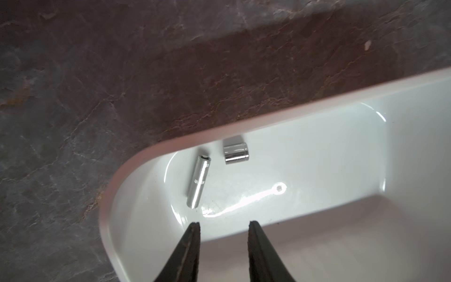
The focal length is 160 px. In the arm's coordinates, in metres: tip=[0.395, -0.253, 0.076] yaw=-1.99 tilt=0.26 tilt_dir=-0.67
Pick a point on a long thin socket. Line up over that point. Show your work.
Long thin socket: at (197, 182)
Where the gripper would land: (220, 182)
Gap right in the picture ~ -0.021 m
Gap up in the picture ~ 0.004 m
Picture right, in the arm's axes = (cos(yaw), sin(yaw)) = (cos(-1.99), sin(-1.99)) = (-0.407, -0.913)
Picture up, in the arm's axes = (-sin(yaw), cos(yaw)) = (0.913, -0.407)
Move = gap right * picture right + gap up * picture up = -0.021 * (-0.407, -0.913) + 0.004 * (0.913, -0.407) = (0.012, 0.018) m
New position = tip + move = (0.395, -0.253) + (0.012, 0.018) = (0.407, -0.235) m
Distance to move = sqrt(0.012**2 + 0.018**2) = 0.022 m
Lined up already (within 0.02 m)? 0.022 >= 0.02, so no
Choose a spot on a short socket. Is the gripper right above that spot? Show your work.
Short socket: at (235, 153)
Where the gripper would land: (220, 182)
Gap right in the picture ~ 0.014 m
Gap up in the picture ~ 0.028 m
Picture right, in the arm's axes = (cos(yaw), sin(yaw)) = (cos(-1.99), sin(-1.99)) = (-0.407, -0.913)
Picture up, in the arm's axes = (-sin(yaw), cos(yaw)) = (0.913, -0.407)
Move = gap right * picture right + gap up * picture up = 0.014 * (-0.407, -0.913) + 0.028 * (0.913, -0.407) = (0.020, -0.024) m
New position = tip + move = (0.395, -0.253) + (0.020, -0.024) = (0.415, -0.277) m
Distance to move = sqrt(0.020**2 + (-0.024)**2) = 0.031 m
Lined up (within 0.02 m)? 0.031 >= 0.02, so no
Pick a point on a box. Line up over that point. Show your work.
Box: at (136, 161)
Where the gripper would land: (220, 182)
Gap right in the picture ~ -0.044 m
Gap up in the picture ~ 0.043 m
Picture right, in the arm's axes = (cos(yaw), sin(yaw)) = (cos(-1.99), sin(-1.99)) = (-0.407, -0.913)
Picture up, in the arm's axes = (-sin(yaw), cos(yaw)) = (0.913, -0.407)
Move = gap right * picture right + gap up * picture up = -0.044 * (-0.407, -0.913) + 0.043 * (0.913, -0.407) = (0.057, 0.023) m
New position = tip + move = (0.395, -0.253) + (0.057, 0.023) = (0.452, -0.230) m
Distance to move = sqrt(0.057**2 + 0.023**2) = 0.061 m
Lined up already (within 0.02 m)? 0.061 >= 0.02, so no
